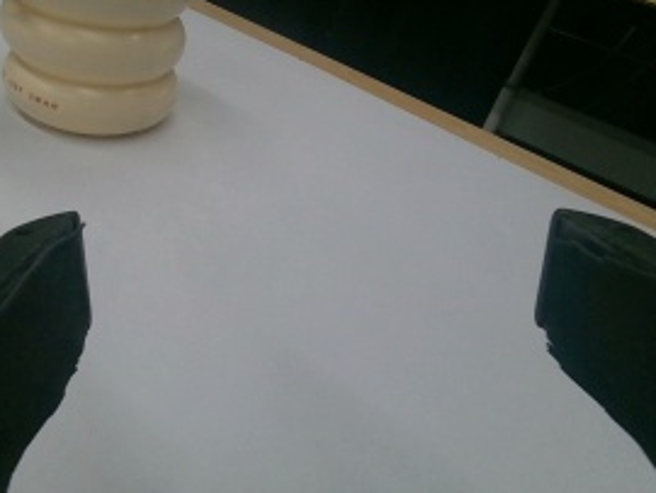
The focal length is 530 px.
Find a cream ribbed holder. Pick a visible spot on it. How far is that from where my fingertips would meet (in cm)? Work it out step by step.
Where the fingertips would meet: at (308, 232), depth ~ 11.2 cm
Cream ribbed holder: at (93, 6), depth ~ 26.1 cm
Forward = object depth - fingertip depth = 26.1 - 11.2 = 14.9 cm
Right of the fingertips ~ -9.4 cm
Down from the fingertips ~ -10.3 cm
Straight-line distance = sqrt(forward**2 + right**2 + down**2) = sqrt(14.9**2 + (-9.4)**2 + (-10.3)**2) = 20.4 cm
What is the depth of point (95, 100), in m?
0.291
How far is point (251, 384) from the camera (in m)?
0.196
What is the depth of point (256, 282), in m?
0.241
